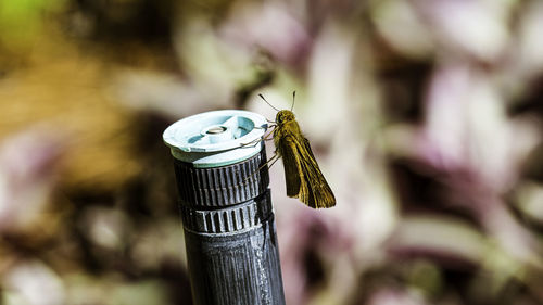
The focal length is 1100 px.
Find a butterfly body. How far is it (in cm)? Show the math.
Position in the image: (300, 164)
Opposite edges: (278, 112), (319, 207)
Size in the image = sqrt((319 - 278)^2 + (207 - 112)^2) = 103 px
Physical size ≈ 2.2 cm
Depth = focal length * physical size / size in the image = 1100 * 2.2 / 103 = 23.5 cm
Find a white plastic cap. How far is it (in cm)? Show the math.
Position in the image: (216, 137)
Opposite edges: (166, 143), (265, 130)
Size in the image = sqrt((265 - 166)^2 + (143 - 130)^2) = 100 px
Physical size ≈ 2.0 cm
Depth = focal length * physical size / size in the image = 1100 * 2.0 / 100 = 22.0 cm
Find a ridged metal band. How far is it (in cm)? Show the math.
Position in the image: (222, 182)
Opposite edges: (178, 188), (268, 176)
Size in the image = sqrt((268 - 178)^2 + (188 - 176)^2) = 91 px
Physical size ≈ 1.8 cm
Depth = focal length * physical size / size in the image = 1100 * 1.8 / 91 = 21.8 cm
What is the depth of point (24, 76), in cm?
30.0
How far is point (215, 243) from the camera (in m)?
0.226
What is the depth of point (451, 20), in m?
0.314
